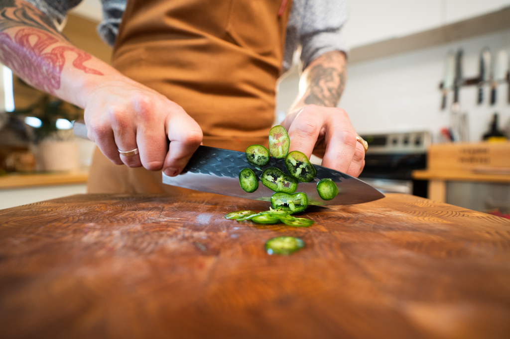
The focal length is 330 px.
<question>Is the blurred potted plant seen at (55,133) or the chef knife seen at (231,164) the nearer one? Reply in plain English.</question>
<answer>In this photo, of the blurred potted plant seen at (55,133) and the chef knife seen at (231,164), the one closer to the camera is the chef knife.</answer>
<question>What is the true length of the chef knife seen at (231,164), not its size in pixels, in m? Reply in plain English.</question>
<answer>The estimated length of the chef knife seen at (231,164) is 0.381 m.</answer>
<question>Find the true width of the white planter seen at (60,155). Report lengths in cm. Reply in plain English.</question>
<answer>Width-wise, the white planter seen at (60,155) comes in at 11.8 cm.</answer>
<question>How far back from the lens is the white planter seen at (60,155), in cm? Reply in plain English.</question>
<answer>Seen from the camera, the white planter seen at (60,155) lies at a depth of 95.0 cm.</answer>
